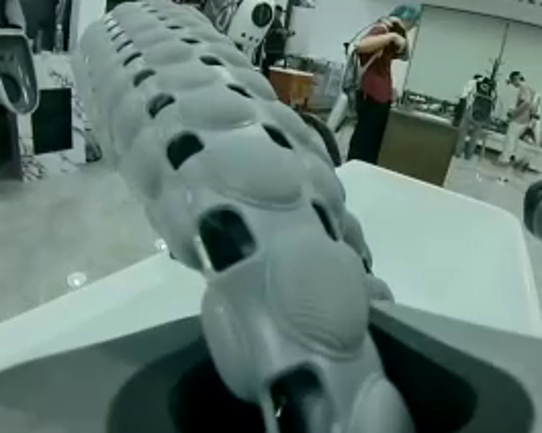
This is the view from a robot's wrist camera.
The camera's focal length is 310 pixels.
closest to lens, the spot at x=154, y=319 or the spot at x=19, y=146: spot at x=154, y=319
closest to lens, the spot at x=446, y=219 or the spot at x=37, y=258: spot at x=446, y=219
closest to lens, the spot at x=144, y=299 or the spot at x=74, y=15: spot at x=144, y=299
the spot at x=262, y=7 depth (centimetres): 176
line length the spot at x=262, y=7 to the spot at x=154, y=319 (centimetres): 200
